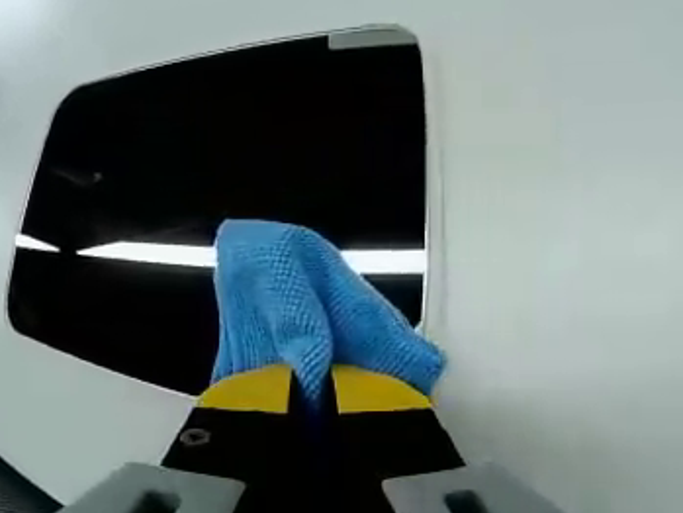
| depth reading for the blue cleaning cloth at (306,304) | 0.11 metres |
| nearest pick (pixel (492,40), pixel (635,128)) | pixel (635,128) |
